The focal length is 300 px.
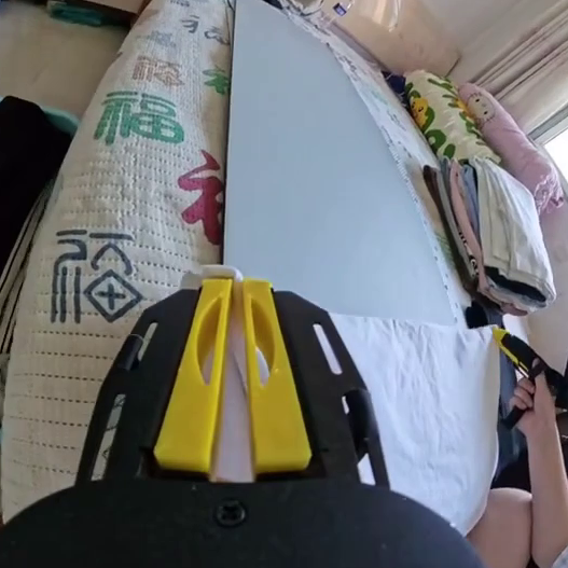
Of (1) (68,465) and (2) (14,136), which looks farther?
(2) (14,136)

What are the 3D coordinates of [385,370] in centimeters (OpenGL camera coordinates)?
(10.3, -8.5, -28.9)

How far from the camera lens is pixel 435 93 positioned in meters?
1.364

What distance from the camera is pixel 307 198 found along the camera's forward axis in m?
0.341

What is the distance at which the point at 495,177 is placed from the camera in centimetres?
71.2

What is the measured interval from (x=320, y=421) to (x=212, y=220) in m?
0.210

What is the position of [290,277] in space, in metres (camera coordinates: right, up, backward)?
(0.006, 0.006, -0.261)

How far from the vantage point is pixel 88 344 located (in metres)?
0.153

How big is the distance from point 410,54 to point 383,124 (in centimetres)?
162.2

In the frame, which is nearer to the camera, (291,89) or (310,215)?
(310,215)

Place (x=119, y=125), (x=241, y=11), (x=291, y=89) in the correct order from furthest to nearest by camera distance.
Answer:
(x=241, y=11), (x=291, y=89), (x=119, y=125)

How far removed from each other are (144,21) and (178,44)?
0.143 meters

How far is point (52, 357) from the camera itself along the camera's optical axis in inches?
5.55

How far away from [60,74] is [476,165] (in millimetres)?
1380

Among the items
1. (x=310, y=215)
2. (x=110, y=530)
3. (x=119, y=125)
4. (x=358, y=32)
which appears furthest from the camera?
(x=358, y=32)

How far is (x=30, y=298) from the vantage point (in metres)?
0.156

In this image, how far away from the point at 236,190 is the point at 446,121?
5.027ft

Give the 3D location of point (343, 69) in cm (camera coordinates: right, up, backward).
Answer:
(24.5, 78.4, -94.7)

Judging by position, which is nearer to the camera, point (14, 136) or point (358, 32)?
point (14, 136)

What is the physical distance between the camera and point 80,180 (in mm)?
198

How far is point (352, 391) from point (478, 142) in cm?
164.4

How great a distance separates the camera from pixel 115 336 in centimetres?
16.2

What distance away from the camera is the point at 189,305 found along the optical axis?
10.2 cm
